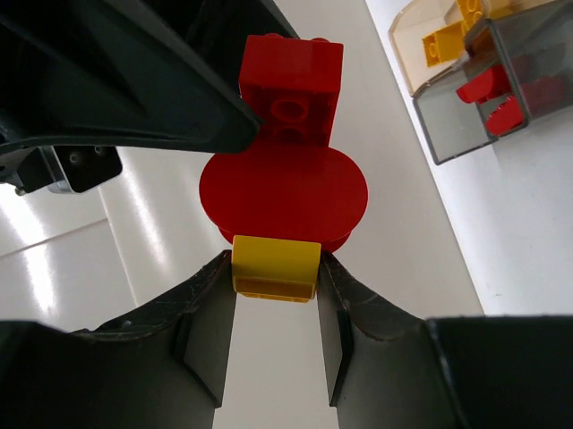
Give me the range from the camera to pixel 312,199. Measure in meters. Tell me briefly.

Relative to the camera, pixel 312,199 sits at a depth of 0.128 m.

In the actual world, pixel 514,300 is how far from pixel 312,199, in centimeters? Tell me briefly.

From pixel 514,300 to pixel 312,199 it is 43.8 cm.

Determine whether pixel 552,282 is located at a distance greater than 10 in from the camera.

yes

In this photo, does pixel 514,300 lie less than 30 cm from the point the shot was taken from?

no

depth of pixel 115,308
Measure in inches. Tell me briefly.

The camera sees pixel 115,308 at a depth of 25.8 in.

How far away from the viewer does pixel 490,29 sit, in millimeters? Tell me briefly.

Pixel 490,29 is at a depth of 236 mm.

